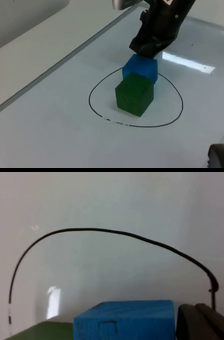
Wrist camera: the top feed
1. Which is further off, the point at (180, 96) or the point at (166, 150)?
point at (180, 96)
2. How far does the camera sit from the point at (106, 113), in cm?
56.2
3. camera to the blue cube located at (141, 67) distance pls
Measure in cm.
56.0
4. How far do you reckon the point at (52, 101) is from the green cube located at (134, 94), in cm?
17.8
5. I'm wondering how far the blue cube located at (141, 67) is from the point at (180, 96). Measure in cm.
8.9
